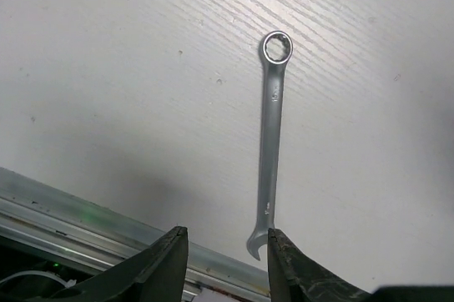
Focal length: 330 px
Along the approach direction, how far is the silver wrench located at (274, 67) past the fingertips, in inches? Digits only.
5.8
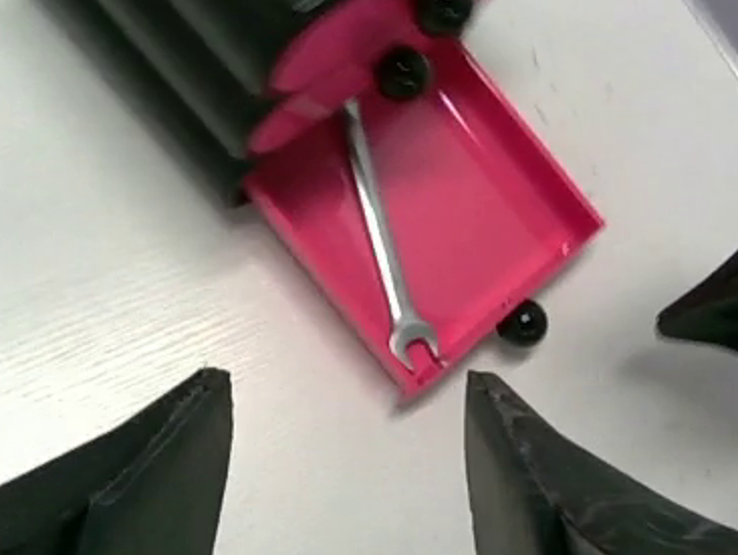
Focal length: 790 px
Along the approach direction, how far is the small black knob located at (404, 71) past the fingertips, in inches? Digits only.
10.3
